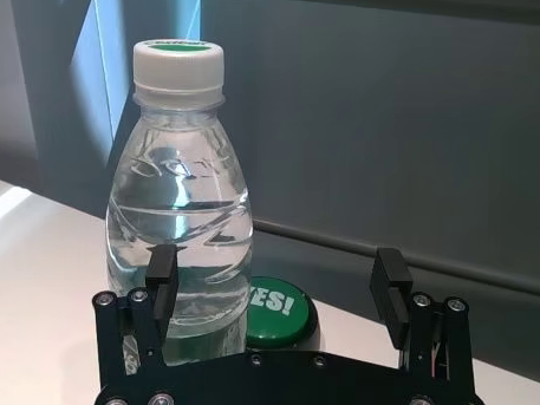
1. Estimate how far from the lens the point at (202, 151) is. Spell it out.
One hundred sixty-five millimetres
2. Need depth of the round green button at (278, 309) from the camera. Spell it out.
Three hundred twenty millimetres
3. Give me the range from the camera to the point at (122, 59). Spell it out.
Six hundred ninety-eight millimetres
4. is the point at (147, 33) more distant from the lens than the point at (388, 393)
Yes
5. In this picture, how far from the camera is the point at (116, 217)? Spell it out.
One hundred seventy-five millimetres
